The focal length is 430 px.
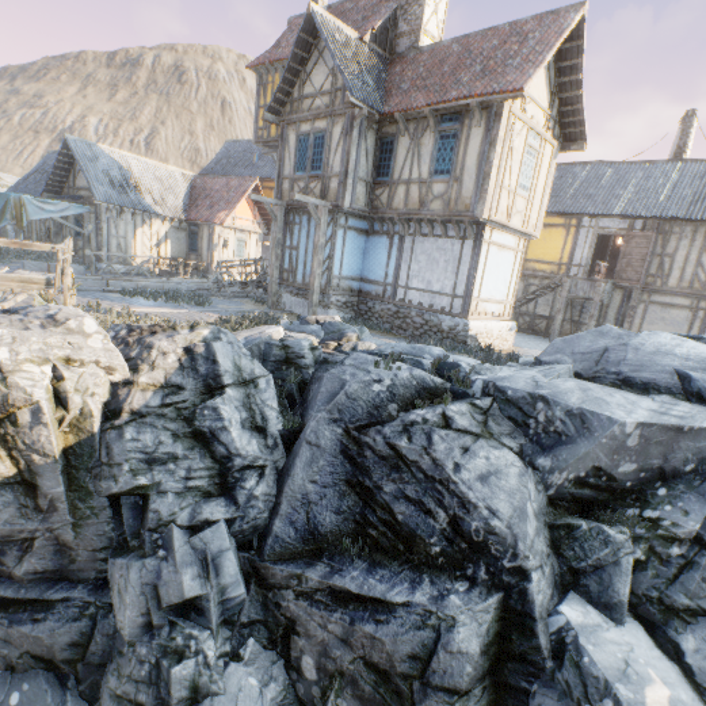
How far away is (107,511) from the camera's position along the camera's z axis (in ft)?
25.1

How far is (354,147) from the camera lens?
1473 centimetres

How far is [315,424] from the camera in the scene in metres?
8.59

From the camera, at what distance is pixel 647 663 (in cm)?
732

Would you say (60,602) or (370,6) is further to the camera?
(370,6)

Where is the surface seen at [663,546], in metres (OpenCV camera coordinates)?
(6.43, 4.02, 8.45)

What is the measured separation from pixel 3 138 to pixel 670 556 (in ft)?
352

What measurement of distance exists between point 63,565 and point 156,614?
2.07 meters

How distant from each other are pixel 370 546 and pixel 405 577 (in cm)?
95

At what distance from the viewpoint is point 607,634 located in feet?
24.3

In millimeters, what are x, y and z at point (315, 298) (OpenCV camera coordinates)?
(-1337, -1910, 15914)

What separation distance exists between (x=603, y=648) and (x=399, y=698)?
367 centimetres

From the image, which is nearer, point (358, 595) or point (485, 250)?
point (358, 595)

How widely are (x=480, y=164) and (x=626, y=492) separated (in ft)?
30.8

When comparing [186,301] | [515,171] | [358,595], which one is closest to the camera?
[358,595]

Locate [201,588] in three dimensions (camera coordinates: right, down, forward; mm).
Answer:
(-2615, 4097, 7390)

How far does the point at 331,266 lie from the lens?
15913 mm

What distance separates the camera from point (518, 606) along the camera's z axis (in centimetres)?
726

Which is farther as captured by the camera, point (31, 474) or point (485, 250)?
point (485, 250)

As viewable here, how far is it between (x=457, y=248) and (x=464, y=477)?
8.36 meters

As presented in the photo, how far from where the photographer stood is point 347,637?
23.6 feet

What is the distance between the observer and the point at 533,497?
802 cm

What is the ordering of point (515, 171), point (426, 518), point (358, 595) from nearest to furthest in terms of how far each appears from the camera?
point (358, 595) < point (426, 518) < point (515, 171)
